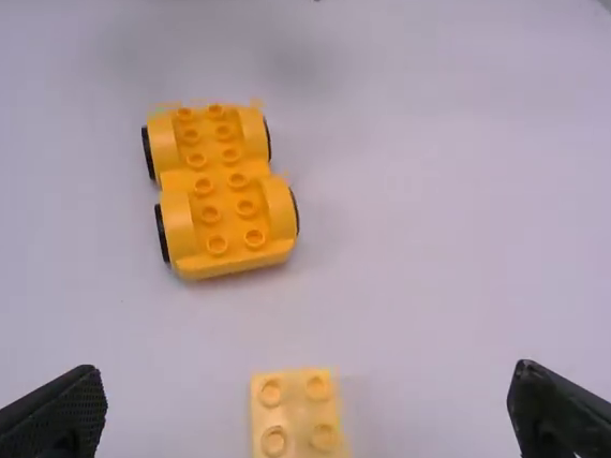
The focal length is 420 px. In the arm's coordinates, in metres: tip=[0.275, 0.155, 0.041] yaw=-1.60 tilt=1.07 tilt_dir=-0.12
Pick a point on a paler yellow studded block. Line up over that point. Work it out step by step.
Paler yellow studded block: at (297, 439)
Spot straight below the gripper: (276, 433)
Offset right in the picture ≈ 0.007 m
Offset up in the picture ≈ -0.002 m
Picture right, in the arm's axes = (cos(yaw), sin(yaw)) = (cos(-1.60), sin(-1.60)) = (-0.029, -1.000)
Picture up, in the arm's axes = (-sin(yaw), cos(yaw)) = (1.000, -0.029)
Move = offset right × picture right + offset up × picture up = 0.007 × (-0.029, -1.000) + (-0.002) × (1.000, -0.029) = (-0.002, -0.007) m
Target = tip + move = (0.275, 0.155) + (-0.002, -0.007) = (0.273, 0.148) m
Length of the move = √((-0.002)² + (-0.007)²) = 0.007 m
Lined up to begin with (within 0.02 m)? 0.007 < 0.02, so yes
